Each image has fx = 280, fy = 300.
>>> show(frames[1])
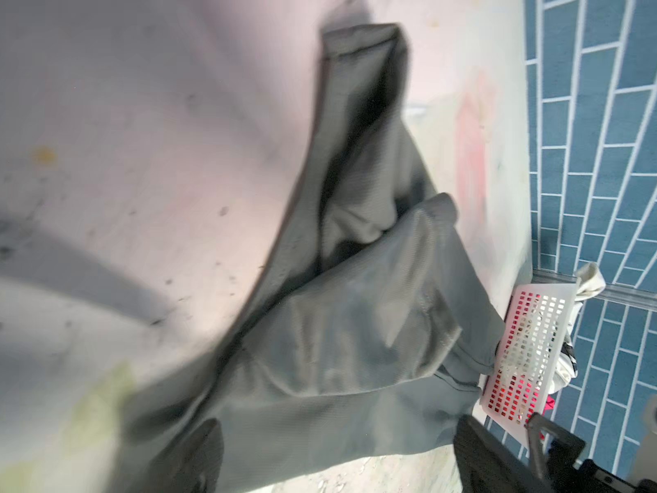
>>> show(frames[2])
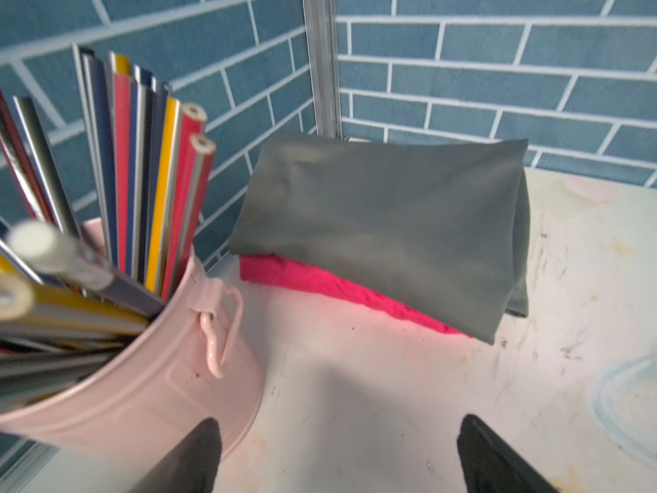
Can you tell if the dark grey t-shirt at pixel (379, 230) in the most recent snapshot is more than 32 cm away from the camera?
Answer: Nope
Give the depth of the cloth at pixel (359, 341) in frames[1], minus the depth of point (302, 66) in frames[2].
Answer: -25.2 cm
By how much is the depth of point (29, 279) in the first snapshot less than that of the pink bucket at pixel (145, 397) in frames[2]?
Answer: 2.5 cm
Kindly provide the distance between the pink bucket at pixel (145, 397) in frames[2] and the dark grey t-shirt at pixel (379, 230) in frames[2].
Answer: 16.3 cm
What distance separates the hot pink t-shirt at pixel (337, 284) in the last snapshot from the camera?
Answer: 22.4 cm
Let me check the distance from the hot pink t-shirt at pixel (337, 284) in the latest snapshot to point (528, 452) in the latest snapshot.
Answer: 15.9 cm
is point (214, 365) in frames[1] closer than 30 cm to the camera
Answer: Yep
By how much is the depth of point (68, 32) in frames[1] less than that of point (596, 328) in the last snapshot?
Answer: 12.2 cm
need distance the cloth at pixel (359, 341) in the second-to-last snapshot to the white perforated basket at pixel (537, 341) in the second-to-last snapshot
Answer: 56.2 cm
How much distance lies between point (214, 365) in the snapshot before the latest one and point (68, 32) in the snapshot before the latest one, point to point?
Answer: 11.5 cm
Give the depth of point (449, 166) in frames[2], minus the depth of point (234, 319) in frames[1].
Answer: 14.1 cm
